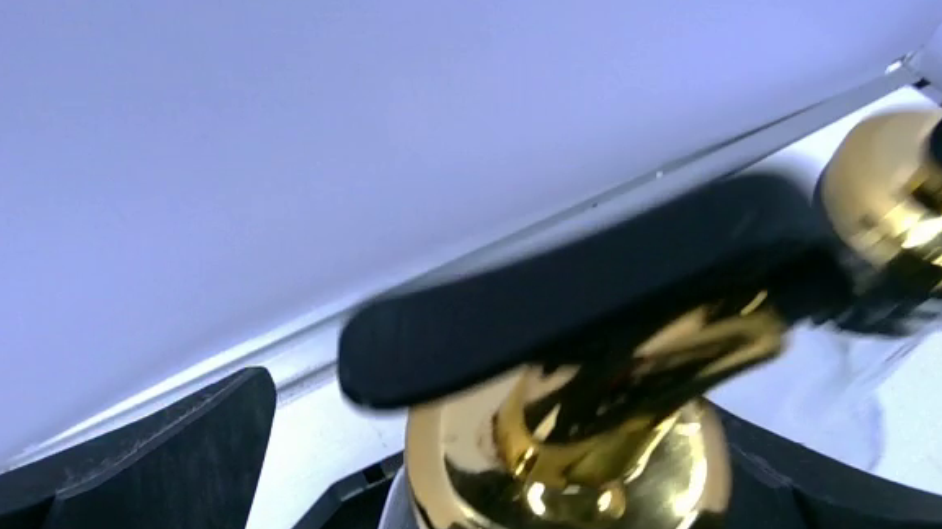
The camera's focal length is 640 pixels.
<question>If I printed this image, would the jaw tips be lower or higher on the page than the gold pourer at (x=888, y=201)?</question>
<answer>lower</answer>
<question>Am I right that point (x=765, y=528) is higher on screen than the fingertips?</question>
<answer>no</answer>
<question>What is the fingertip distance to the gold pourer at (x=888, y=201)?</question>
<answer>0.094 meters</answer>
